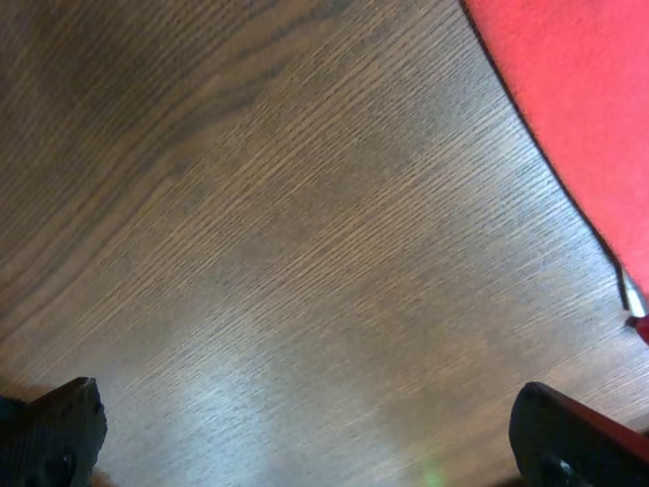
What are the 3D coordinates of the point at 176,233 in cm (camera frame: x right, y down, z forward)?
(-7.2, -0.5, 20.9)

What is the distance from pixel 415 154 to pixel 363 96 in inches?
1.35

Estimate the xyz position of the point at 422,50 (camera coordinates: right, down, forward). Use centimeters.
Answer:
(3.8, -7.4, 17.0)

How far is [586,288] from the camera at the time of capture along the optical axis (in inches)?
8.99

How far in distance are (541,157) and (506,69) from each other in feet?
0.145

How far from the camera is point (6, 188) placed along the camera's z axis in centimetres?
19.6

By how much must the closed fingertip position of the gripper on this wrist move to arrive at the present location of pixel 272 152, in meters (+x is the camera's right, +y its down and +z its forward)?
(-0.019, -0.074, 0.095)

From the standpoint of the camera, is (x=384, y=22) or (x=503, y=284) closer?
(x=384, y=22)

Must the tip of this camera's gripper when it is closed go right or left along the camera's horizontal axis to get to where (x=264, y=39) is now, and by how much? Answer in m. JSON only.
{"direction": "left", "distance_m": 0.019}

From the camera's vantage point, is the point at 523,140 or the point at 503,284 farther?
the point at 503,284

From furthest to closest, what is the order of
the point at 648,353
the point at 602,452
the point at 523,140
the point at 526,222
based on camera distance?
1. the point at 648,353
2. the point at 526,222
3. the point at 523,140
4. the point at 602,452

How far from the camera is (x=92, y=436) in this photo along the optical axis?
3.52 inches

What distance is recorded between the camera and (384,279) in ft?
0.733

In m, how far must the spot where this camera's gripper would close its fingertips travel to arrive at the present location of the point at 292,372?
0.168

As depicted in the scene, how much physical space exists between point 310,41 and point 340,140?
4.1 cm

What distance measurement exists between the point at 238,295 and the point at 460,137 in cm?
13.2

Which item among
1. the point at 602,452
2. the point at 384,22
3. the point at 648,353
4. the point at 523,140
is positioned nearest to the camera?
the point at 602,452

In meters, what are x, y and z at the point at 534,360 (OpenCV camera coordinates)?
(0.119, 0.067, 0.254)

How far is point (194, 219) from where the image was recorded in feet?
0.674

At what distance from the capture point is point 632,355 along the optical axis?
0.827ft

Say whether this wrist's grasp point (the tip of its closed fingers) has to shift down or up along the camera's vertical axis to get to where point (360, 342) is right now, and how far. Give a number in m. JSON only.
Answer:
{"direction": "down", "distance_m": 0.021}

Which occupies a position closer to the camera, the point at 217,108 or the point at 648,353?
the point at 217,108

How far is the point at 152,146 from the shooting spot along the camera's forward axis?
0.187 m

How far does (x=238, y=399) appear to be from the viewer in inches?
10.55

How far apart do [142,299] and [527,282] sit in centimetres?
20.0

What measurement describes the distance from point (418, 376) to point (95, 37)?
0.766ft

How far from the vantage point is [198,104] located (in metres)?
0.179
